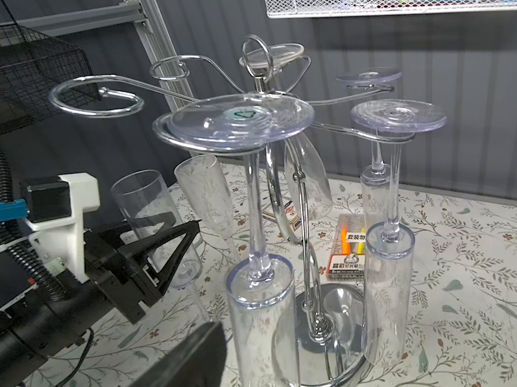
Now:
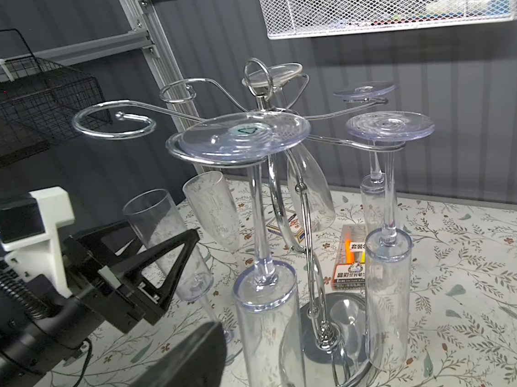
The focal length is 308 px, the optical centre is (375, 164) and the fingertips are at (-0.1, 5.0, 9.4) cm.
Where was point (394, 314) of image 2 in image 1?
[390, 307]
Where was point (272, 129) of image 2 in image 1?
[272, 114]
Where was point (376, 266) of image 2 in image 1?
[374, 259]
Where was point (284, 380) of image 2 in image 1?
[276, 372]
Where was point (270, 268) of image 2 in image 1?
[266, 262]
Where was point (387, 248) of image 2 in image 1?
[389, 244]
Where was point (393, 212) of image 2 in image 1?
[396, 206]
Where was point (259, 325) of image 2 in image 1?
[252, 314]
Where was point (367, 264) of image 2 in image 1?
[365, 257]
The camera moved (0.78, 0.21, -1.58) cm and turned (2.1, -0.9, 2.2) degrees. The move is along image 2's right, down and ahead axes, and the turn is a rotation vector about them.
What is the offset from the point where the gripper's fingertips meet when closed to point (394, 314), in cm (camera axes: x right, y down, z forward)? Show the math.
Same point in image 1: (390, 307)
Lens distortion: small
Without the rotation = (390, 307) rotated by (-2.1, 0.9, -2.2) degrees = (401, 320)
Shift in x = 401 − 394 = 7 px, too small to triangulate
Depth ≈ 30.8 cm
Right of the camera ≈ 1.9 cm
Down from the camera ≈ 14.0 cm
Offset = (right, down, depth) − fingertips = (1.9, 14.0, 30.8) − (-0.1, 5.0, 9.4) = (2.0, 9.0, 21.4) cm
Between the fingers? no
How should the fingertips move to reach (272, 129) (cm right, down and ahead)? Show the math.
Same point in image 1: (272, 114)
Lens distortion: small
Without the rotation = (272, 114) rotated by (-2.1, 0.9, -2.2) degrees = (276, 130)
Shift in x = 276 − 272 = 4 px, too small to triangulate
Depth ≈ 18.7 cm
Right of the camera = (x − centre x) × depth ÷ focal length = (272 − 375) × 18.7 ÷ 308 = -6.3 cm
Down from the camera = (y − centre y) × depth ÷ focal length = (129 − 164) × 18.7 ÷ 308 = -2.1 cm
Offset = (right, down, depth) − fingertips = (-6.3, -2.1, 18.7) − (-0.1, 5.0, 9.4) = (-6.2, -7.1, 9.3) cm
Between the fingers? no
